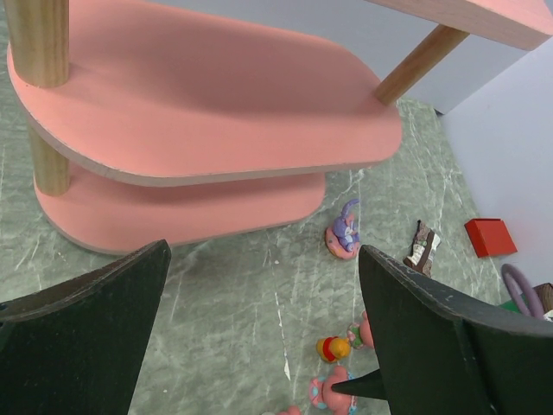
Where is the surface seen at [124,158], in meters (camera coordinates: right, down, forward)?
(-0.100, -0.034, 0.224)

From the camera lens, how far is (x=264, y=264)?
47.0 centimetres

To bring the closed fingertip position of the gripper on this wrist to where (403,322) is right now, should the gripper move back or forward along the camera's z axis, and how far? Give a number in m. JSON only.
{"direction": "back", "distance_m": 0.054}

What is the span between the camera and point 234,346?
40.3cm

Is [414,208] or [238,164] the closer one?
[238,164]

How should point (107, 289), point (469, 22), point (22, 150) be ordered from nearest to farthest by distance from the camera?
1. point (107, 289)
2. point (469, 22)
3. point (22, 150)

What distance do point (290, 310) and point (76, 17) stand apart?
0.39 metres

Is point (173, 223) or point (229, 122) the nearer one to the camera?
point (229, 122)

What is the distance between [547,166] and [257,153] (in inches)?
30.28

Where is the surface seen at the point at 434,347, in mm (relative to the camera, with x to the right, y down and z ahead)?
(37, 32, 77)

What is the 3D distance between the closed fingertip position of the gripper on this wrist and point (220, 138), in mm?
148

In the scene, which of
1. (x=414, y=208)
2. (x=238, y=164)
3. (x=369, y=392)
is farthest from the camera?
(x=414, y=208)

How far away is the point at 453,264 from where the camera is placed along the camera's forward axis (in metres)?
0.68

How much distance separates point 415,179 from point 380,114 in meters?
0.38

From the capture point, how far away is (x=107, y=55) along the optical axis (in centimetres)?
25.4

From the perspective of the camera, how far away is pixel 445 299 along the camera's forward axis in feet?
0.28

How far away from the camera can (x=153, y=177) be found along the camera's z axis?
0.751ft

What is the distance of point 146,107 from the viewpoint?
25.0cm

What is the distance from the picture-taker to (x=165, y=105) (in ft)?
0.85

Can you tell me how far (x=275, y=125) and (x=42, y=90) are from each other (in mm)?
177

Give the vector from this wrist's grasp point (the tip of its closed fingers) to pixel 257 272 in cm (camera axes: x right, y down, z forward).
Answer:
(-1.9, 6.7, 30.9)

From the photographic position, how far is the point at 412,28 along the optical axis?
693mm

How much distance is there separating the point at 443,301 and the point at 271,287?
0.39 metres

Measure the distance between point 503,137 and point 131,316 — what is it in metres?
0.96

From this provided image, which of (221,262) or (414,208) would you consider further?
(414,208)

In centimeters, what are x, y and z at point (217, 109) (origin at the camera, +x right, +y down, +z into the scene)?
(-4.9, -8.4, 28.4)

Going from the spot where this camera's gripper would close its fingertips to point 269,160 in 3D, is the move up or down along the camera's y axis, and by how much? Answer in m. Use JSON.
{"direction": "up", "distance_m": 0.059}
